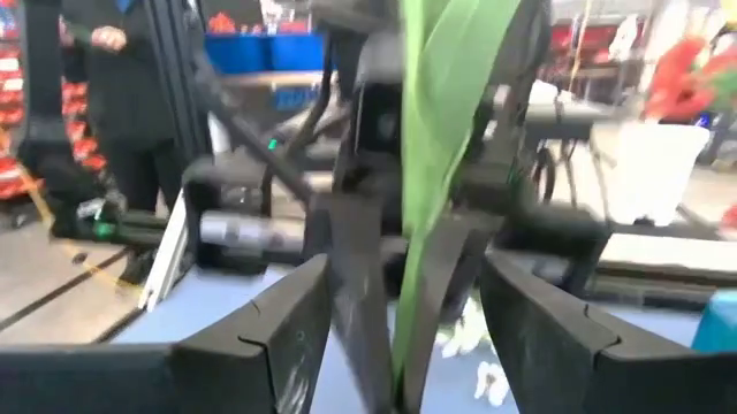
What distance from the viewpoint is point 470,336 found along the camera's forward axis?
0.283 meters

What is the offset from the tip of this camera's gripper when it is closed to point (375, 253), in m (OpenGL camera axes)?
(-0.010, 0.003, -0.018)

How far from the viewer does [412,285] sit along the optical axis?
4.58 inches

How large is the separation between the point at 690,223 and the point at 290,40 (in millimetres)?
2775

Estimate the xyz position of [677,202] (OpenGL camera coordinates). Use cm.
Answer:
(201.0, 3.6, -242.6)

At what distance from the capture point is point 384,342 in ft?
0.352

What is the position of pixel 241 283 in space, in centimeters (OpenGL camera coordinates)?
(-15.7, -8.9, -43.9)

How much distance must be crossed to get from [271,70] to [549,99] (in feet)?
4.645

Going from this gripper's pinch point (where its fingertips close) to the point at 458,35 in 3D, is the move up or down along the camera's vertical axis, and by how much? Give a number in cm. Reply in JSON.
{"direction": "up", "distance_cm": 6.4}

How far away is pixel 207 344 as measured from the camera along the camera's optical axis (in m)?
0.057

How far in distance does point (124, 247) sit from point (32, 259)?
2188mm

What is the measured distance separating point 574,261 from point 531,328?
10.4cm

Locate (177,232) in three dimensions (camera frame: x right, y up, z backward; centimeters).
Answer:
(-23.2, -2.9, -43.9)

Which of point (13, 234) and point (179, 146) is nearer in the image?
point (179, 146)

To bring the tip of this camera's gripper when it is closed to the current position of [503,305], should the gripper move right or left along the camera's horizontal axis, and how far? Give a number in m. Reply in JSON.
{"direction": "right", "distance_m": 0.021}

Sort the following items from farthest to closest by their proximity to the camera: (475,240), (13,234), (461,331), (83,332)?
(13,234) → (83,332) → (461,331) → (475,240)

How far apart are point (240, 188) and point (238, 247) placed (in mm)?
27

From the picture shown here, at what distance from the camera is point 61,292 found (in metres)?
1.786

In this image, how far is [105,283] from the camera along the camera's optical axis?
6.079 ft

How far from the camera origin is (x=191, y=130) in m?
0.430

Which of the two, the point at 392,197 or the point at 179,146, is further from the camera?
the point at 179,146

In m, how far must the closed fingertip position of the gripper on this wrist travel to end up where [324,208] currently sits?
0.048

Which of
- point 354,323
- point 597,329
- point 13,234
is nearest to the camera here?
point 597,329

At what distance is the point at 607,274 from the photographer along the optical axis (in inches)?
16.92

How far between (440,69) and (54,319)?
7.010 ft

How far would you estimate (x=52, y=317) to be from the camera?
1.611 m

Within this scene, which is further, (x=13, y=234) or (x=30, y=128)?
(x=13, y=234)
